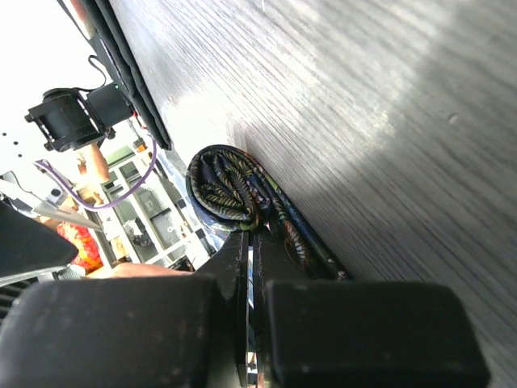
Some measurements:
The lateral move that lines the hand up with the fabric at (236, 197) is 0.3 in left.
